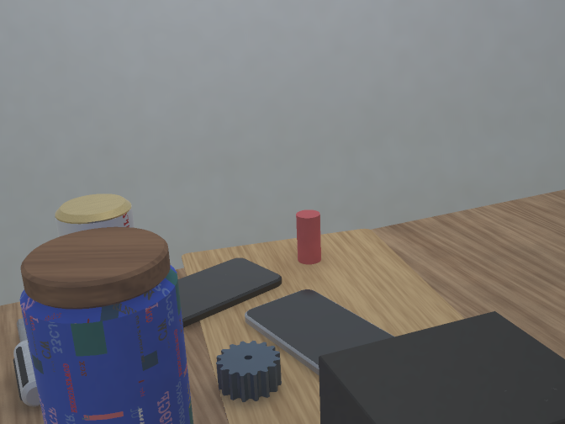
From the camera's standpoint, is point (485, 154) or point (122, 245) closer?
point (122, 245)

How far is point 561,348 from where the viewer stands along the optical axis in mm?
519

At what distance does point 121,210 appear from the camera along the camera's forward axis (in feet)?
1.54

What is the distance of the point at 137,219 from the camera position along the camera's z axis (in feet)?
3.11

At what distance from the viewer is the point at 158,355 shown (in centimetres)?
35.6

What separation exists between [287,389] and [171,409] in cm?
12.9

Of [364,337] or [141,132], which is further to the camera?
[141,132]

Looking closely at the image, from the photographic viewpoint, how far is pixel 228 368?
47.4 cm

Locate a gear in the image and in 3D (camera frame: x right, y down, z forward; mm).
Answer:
(249,371), at (-23, 111, 469)

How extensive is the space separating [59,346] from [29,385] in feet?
0.52

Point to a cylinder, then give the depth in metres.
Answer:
(308,236), 0.671 metres

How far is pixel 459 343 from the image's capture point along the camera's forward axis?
37.5 cm

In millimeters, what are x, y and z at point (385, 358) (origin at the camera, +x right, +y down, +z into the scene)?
(56, 80, 364)

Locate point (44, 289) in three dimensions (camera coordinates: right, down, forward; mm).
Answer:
(-118, 38, 333)

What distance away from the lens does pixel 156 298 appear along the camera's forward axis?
1.146 feet

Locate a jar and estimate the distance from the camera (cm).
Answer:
[106, 329], 33.4 cm

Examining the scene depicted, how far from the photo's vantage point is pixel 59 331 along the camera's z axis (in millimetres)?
334

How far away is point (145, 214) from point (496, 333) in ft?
2.14

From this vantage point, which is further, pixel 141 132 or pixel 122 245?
pixel 141 132

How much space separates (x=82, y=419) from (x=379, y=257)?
400 millimetres
